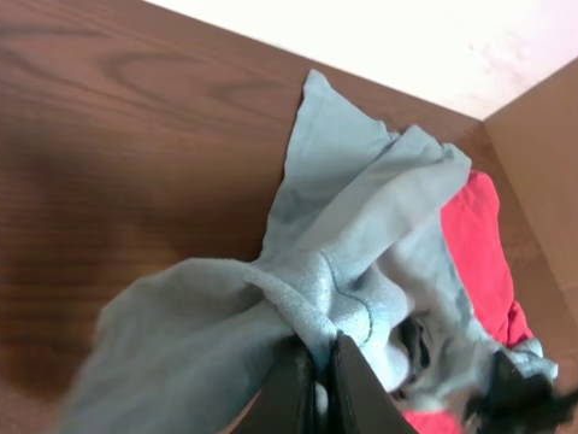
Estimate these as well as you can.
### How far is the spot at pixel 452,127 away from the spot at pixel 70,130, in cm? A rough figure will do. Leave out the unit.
68

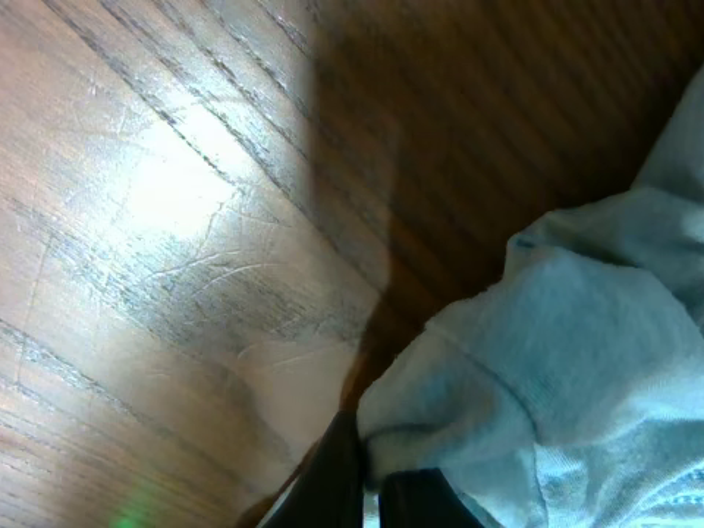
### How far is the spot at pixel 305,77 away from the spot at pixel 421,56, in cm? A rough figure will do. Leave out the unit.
2

